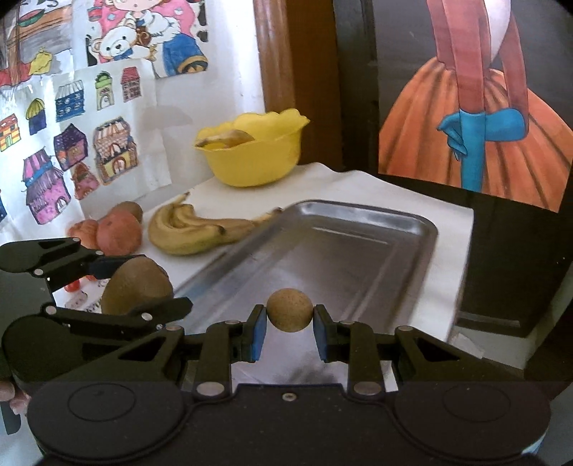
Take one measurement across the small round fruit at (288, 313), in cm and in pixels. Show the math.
Actual size ≈ 2.5 cm
Edge pixels: (287, 332), (291, 288)
Apparent size = sqrt((291 - 287)^2 + (332 - 288)^2) = 44 px
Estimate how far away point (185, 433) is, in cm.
4.0
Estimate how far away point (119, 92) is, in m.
0.33
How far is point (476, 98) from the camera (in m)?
0.47
